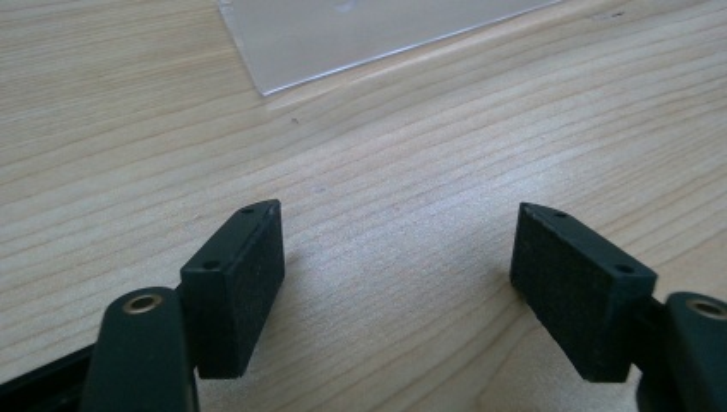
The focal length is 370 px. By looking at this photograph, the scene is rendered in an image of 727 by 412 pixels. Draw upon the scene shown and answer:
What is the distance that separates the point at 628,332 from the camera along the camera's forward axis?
0.237 ft

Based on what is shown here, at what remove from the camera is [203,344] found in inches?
2.74

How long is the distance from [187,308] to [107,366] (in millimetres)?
19

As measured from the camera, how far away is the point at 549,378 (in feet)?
0.405

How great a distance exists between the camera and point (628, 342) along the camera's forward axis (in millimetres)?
73

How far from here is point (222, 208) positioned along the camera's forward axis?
150 mm

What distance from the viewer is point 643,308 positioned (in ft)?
0.231

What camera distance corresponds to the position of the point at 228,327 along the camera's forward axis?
0.070 m

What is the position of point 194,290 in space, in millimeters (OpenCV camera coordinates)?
(-31, 16, 68)

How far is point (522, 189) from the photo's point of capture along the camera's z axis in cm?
16.1

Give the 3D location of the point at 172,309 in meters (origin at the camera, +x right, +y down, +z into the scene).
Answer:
(-0.032, 0.018, 0.063)

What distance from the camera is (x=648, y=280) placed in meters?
0.069

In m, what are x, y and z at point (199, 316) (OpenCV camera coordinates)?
(-0.031, 0.021, 0.069)
